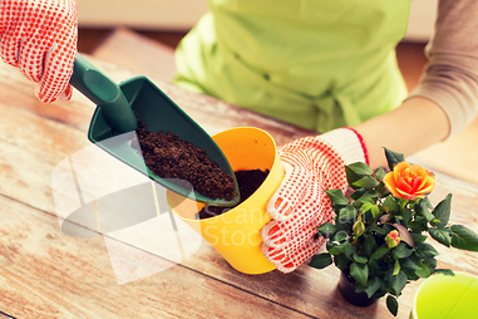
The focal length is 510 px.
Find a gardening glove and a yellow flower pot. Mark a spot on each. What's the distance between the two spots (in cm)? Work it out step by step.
Gardening glove: pixel (308, 195), depth ≈ 52.1 cm
Yellow flower pot: pixel (246, 214), depth ≈ 48.8 cm
Gap in the image plane ≈ 6.9 cm
Depth gap = 52.1 - 48.8 = 3.3 cm
Distance = √(gap in the image plane² + depth gap²) = √(6.9² + 3.3²) = 7.6 cm
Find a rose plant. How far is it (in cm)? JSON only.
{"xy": [389, 229], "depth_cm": 44.7}
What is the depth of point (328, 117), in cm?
75.7
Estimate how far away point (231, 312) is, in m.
0.534
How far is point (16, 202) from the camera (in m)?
0.604
